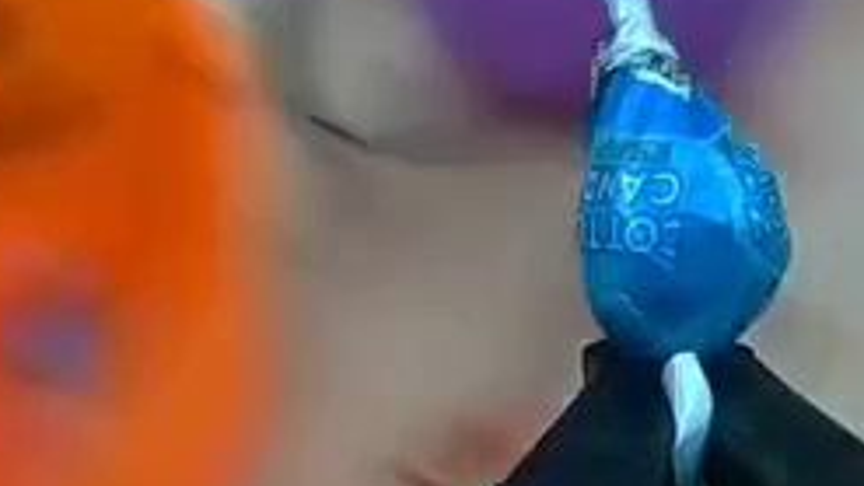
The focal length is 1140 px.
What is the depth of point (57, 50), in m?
0.313
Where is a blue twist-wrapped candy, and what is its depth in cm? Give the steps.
Location: (683, 222)
Edge pixels: (683, 75), (683, 351)
Span in pixels = 351 - 75 = 276 px
Real span ≈ 2.6 cm
Depth = focal length * real span / span in pixels = 1140 * 2.6 / 276 = 10.7 cm
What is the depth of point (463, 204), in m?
0.392
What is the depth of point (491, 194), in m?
0.395
